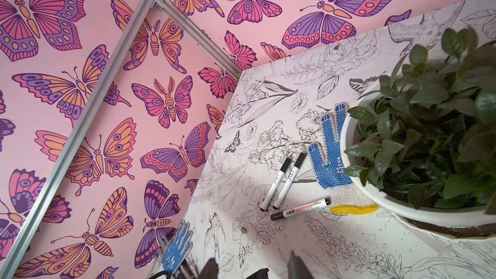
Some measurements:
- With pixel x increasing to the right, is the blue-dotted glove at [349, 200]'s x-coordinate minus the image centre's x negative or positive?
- positive
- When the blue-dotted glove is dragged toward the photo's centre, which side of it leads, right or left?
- left
